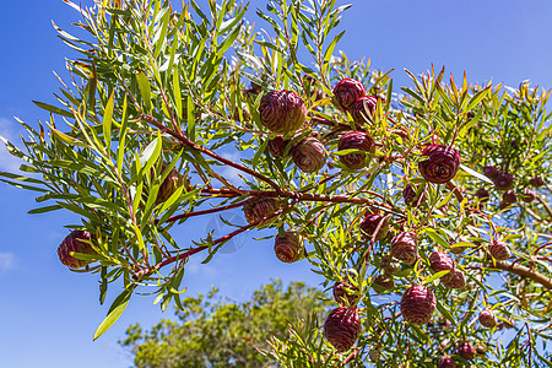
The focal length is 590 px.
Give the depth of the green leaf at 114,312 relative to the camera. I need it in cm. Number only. 43.6
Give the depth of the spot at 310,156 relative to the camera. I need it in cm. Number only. 53.6
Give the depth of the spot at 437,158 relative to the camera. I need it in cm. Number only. 50.2
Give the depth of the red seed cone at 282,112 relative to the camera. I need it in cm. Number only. 48.6
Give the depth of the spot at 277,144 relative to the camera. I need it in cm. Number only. 55.7
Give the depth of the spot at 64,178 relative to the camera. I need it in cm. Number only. 50.7
